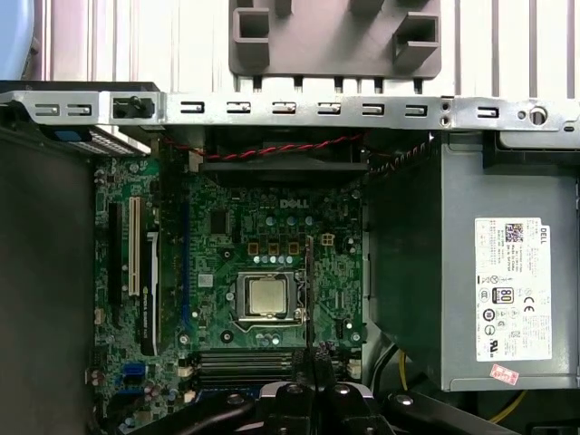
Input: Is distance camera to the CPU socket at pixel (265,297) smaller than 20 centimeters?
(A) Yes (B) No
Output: (B) No
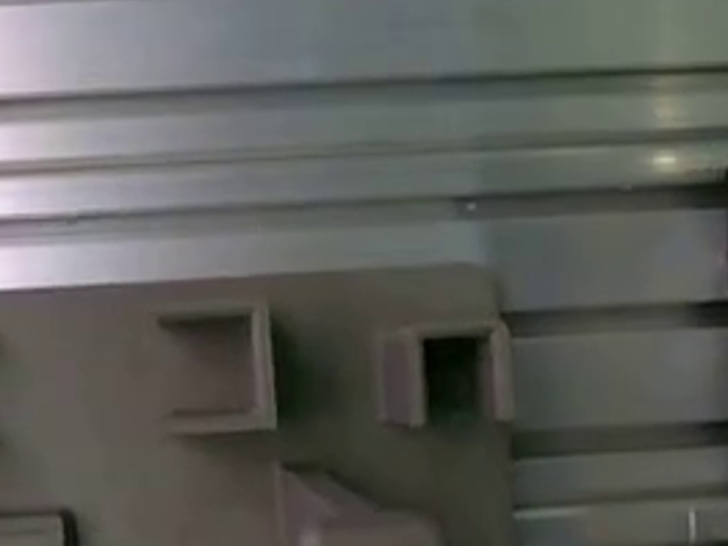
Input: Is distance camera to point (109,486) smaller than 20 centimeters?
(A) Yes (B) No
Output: (B) No
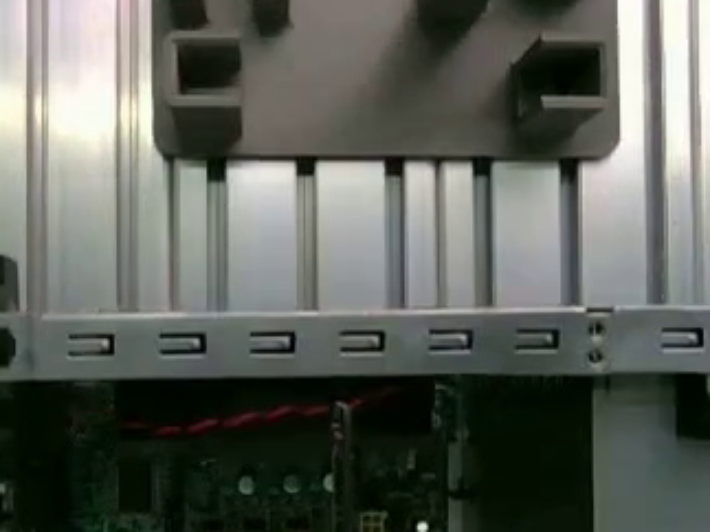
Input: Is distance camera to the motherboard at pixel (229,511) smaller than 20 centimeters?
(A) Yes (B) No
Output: (B) No
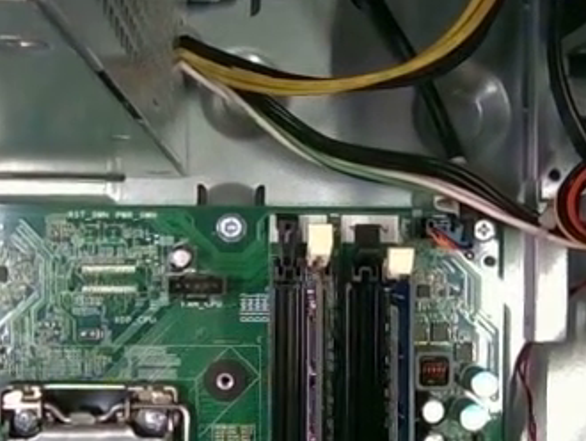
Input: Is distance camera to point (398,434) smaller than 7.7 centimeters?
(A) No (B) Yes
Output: (A) No
